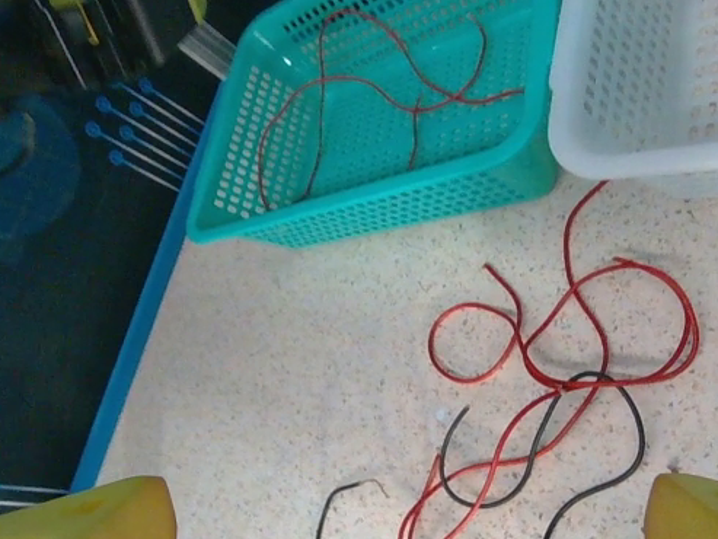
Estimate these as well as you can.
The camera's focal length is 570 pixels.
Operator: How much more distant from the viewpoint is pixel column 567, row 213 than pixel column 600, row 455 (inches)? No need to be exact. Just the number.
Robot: 3
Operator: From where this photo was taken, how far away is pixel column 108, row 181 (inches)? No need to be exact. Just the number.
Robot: 30
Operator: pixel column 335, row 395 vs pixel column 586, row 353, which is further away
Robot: pixel column 335, row 395
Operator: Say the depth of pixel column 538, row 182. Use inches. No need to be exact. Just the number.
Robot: 15
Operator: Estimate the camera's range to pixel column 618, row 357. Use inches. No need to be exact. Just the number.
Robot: 13
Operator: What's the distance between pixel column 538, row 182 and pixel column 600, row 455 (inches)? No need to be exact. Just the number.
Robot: 7
